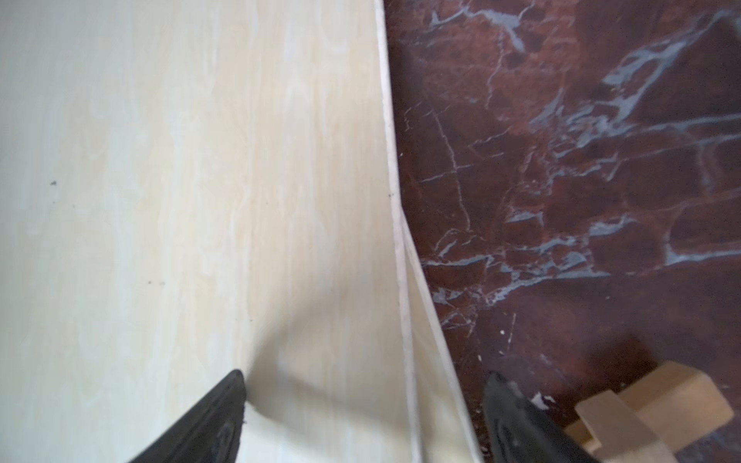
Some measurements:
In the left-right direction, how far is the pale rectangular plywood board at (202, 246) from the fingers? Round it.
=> 7 cm to the left
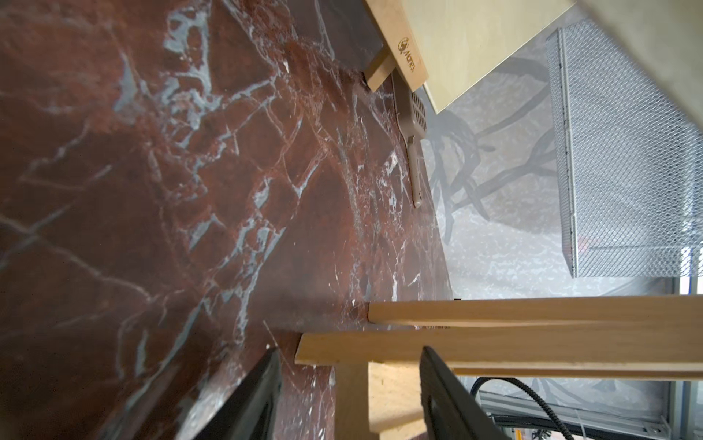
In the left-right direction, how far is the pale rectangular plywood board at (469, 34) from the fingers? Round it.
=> 13 cm to the right
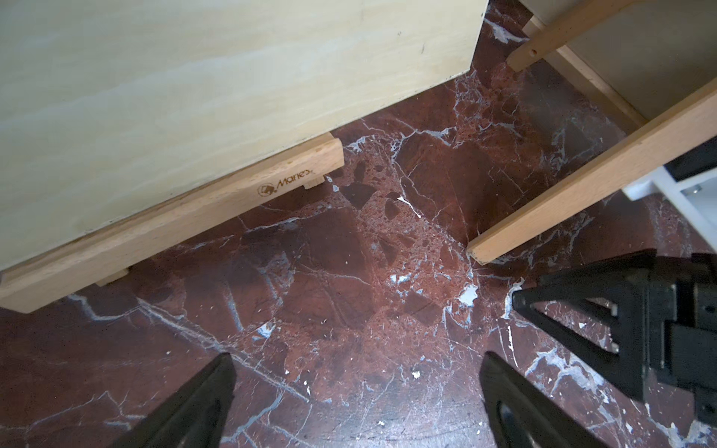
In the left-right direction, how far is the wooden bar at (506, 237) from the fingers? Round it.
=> 12 cm to the right
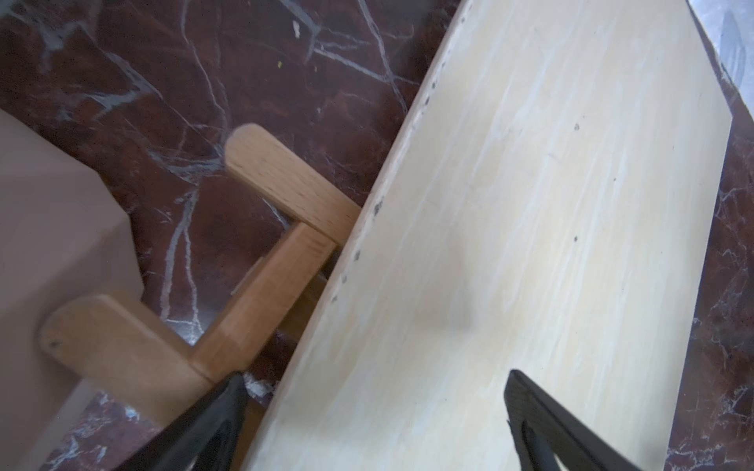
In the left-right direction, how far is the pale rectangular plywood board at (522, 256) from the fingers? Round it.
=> 7 cm to the right
